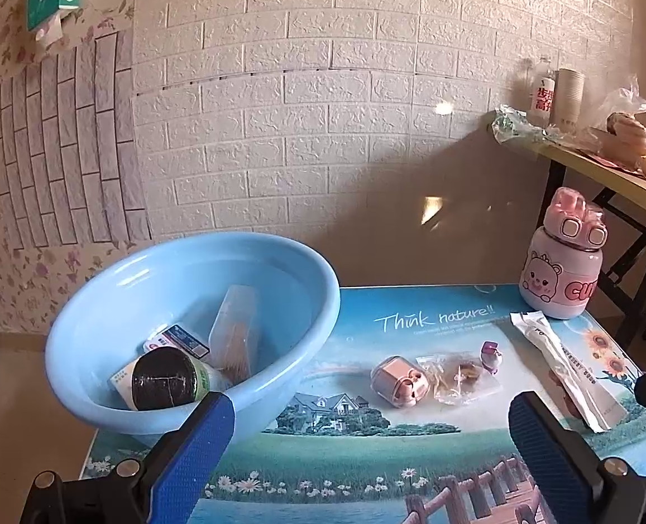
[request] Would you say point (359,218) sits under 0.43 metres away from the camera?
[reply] Nope
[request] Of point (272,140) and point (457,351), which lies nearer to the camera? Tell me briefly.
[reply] Measured from the camera, the closer of point (272,140) and point (457,351) is point (457,351).
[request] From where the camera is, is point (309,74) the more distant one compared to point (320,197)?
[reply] Nope
